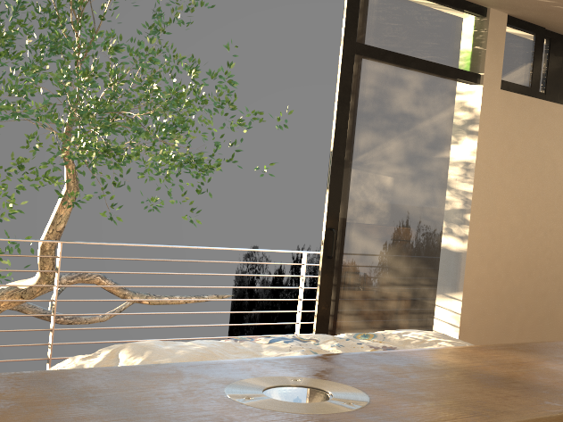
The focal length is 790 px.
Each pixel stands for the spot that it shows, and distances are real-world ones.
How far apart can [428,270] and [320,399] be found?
1229cm

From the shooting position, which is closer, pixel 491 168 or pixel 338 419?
pixel 338 419

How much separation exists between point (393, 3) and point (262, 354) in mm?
2479

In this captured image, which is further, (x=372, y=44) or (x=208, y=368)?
(x=372, y=44)

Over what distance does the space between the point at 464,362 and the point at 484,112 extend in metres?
4.16

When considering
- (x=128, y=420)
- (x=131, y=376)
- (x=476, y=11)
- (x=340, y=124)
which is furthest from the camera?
(x=476, y=11)

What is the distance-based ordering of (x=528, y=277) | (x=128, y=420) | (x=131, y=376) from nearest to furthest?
(x=128, y=420)
(x=131, y=376)
(x=528, y=277)

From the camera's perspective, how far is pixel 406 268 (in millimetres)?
4705

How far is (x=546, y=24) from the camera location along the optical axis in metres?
5.05

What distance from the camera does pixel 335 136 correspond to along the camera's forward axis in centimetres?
437

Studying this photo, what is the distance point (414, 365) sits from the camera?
0.95 meters

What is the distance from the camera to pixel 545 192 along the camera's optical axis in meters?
5.28

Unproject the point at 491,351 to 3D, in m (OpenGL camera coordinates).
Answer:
(0.29, -0.20, -1.07)

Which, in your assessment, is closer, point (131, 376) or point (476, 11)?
point (131, 376)

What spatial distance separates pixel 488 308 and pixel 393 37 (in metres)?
1.87

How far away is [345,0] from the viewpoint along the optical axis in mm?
4360

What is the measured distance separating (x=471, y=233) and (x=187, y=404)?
441cm

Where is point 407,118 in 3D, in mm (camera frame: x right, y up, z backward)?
(745, 552, -4631)

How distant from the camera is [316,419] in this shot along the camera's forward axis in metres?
0.69

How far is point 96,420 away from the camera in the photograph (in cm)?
65

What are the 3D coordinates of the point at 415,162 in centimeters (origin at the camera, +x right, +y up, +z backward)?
(80, 29, -468)

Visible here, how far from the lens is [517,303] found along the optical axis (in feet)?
17.1

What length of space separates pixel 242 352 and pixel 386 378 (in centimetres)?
209
